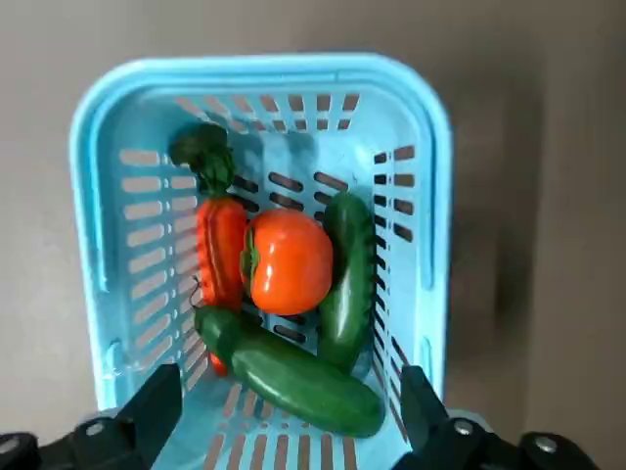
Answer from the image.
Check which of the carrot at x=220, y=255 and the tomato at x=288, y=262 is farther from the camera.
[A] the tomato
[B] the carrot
[B] the carrot
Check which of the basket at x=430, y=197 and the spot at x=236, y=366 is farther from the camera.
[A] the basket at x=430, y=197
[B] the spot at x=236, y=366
[B] the spot at x=236, y=366
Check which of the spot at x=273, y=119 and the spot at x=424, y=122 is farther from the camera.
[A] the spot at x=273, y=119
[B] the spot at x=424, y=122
[A] the spot at x=273, y=119
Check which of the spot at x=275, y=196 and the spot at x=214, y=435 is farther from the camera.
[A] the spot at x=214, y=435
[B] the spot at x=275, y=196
[B] the spot at x=275, y=196
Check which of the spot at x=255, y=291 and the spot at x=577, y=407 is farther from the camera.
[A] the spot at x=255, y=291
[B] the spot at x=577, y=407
[B] the spot at x=577, y=407
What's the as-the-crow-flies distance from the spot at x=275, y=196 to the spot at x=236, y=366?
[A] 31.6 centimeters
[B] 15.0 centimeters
[B] 15.0 centimeters
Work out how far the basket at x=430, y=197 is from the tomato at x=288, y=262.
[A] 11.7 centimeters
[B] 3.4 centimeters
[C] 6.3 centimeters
[A] 11.7 centimeters
